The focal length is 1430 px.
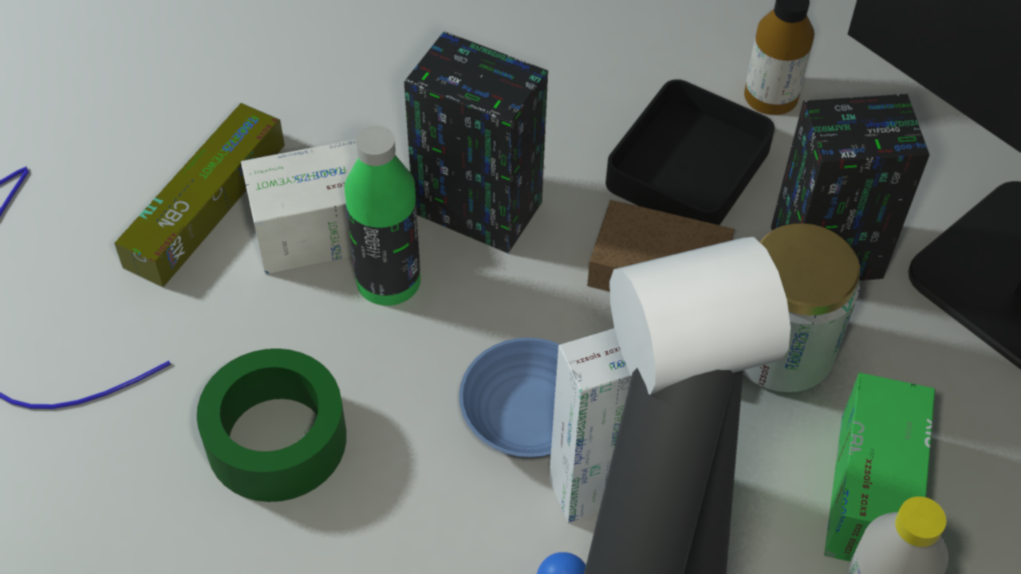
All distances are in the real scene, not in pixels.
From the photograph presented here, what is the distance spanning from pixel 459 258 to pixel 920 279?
1.310 ft

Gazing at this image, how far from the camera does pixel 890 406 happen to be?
1.09 metres

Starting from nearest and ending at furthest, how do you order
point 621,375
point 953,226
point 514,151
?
1. point 621,375
2. point 514,151
3. point 953,226

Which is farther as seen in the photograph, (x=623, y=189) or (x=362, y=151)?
(x=623, y=189)

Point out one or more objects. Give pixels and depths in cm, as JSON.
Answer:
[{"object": "jar", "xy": [812, 303], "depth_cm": 107.6}]

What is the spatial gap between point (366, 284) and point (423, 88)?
17.7 cm

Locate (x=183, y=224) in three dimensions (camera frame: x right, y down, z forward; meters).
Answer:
(-0.280, -0.054, 1.223)

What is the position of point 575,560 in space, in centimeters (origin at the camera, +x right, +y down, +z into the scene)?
(4.7, 20.0, 104.3)

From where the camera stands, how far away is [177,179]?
1.25 metres

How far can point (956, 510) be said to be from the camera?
1.11 meters

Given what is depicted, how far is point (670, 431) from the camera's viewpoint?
0.69m

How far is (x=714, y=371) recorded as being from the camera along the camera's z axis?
68.8cm

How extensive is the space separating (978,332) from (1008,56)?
0.768 feet

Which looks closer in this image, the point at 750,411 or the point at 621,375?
the point at 621,375

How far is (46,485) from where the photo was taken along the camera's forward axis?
3.659 ft

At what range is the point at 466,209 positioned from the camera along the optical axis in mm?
1235

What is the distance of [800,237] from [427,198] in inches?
13.06

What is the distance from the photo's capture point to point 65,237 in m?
1.26
